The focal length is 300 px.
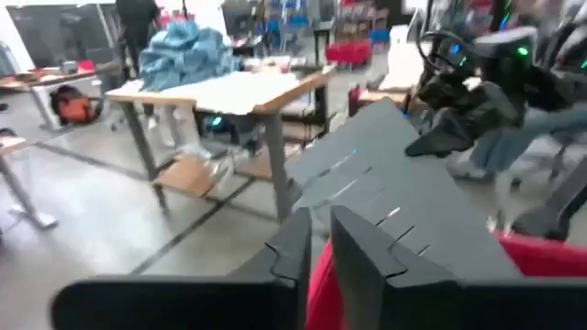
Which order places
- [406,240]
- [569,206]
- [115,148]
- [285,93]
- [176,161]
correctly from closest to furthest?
[406,240] → [569,206] → [285,93] → [176,161] → [115,148]

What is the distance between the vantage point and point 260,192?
2456mm

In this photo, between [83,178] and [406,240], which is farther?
[83,178]

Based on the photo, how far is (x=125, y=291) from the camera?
3.4 centimetres

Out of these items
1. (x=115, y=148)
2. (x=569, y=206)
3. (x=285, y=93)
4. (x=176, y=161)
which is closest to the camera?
(x=569, y=206)

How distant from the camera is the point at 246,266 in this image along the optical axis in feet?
0.204

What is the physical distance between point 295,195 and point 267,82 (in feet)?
2.106

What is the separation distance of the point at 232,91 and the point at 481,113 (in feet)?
4.237

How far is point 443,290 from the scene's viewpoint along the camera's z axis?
0.040m

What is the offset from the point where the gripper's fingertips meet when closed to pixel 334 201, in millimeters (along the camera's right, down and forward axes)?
(45, 29, 313)

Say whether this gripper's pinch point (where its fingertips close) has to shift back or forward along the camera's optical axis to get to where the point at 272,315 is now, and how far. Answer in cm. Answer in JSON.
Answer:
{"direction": "back", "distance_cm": 7.5}

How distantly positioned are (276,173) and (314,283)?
112.2cm

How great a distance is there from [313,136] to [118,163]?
2.435 m

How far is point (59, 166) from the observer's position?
325.4cm

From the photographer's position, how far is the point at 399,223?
41.2 cm

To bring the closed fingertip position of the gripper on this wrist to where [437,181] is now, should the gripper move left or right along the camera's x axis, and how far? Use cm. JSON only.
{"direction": "right", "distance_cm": 19.0}

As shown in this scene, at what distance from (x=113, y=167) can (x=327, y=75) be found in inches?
101.65

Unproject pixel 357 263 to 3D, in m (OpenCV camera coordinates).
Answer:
(0.015, 0.024, 0.073)

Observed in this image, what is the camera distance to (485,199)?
2.118 meters

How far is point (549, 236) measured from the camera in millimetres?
578

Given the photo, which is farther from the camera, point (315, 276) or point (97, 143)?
point (97, 143)

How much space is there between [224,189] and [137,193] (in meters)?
0.797

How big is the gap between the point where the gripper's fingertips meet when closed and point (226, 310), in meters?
0.077

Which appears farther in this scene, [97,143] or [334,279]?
[97,143]

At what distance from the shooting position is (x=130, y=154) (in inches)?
132.10

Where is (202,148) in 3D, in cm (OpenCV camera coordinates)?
(-72.4, -15.1, 230.6)

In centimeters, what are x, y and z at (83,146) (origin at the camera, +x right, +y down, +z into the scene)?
(-266.9, -26.8, 370.9)
